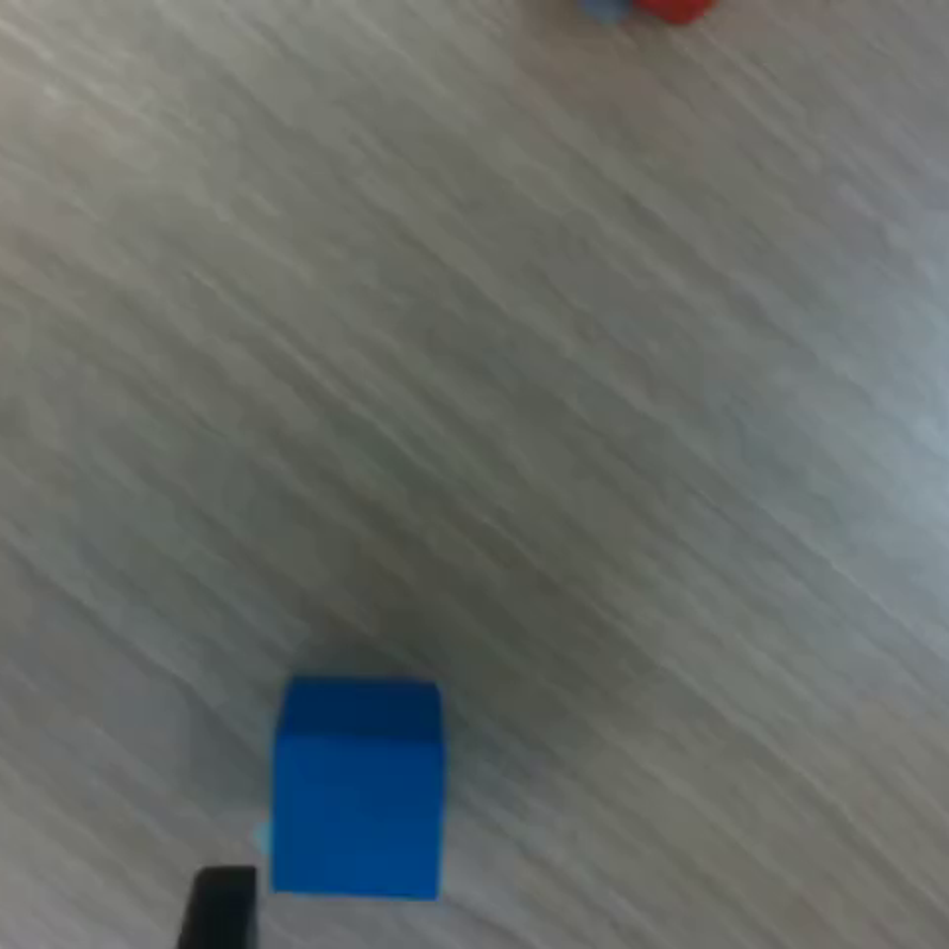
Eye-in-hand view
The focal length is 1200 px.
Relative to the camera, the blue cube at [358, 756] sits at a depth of 7 inches.
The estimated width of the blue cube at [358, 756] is 1 inch.
